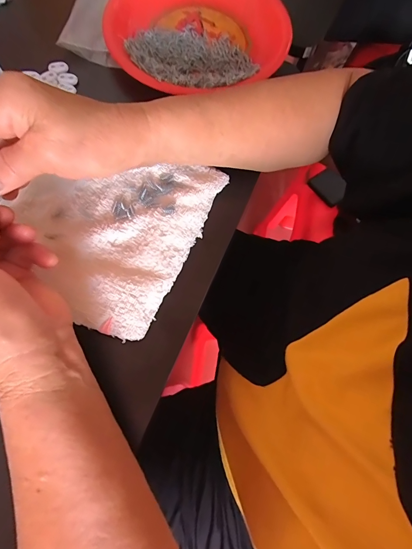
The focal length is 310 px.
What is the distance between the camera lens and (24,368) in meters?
0.183

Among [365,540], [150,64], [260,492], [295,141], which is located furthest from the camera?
[150,64]

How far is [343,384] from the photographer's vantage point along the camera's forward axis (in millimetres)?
216

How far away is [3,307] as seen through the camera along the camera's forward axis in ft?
0.593

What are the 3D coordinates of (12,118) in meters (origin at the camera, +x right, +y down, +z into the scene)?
(-0.114, -0.092, 0.177)

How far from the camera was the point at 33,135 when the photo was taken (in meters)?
0.180

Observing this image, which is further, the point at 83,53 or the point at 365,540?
the point at 83,53

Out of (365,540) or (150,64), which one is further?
(150,64)

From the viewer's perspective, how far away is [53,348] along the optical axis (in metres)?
0.197

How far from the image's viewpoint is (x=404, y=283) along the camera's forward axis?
8.16 inches

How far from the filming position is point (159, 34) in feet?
1.225

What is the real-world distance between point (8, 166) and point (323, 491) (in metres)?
0.273

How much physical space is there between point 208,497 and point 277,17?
0.591 m

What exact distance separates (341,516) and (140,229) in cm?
23.7

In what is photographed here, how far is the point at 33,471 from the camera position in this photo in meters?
0.178

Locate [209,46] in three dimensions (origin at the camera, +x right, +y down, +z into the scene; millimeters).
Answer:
(4, -295, 382)

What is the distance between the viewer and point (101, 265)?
0.896 ft

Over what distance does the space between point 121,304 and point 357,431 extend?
183mm

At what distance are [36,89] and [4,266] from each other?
0.126m

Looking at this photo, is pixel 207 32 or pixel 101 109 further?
pixel 207 32

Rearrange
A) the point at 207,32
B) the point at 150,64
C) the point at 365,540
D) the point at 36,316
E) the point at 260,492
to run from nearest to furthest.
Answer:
the point at 365,540 < the point at 36,316 < the point at 260,492 < the point at 150,64 < the point at 207,32

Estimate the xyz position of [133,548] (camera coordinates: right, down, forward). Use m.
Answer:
(-0.040, 0.149, 0.184)

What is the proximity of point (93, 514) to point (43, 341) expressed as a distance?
0.098 meters
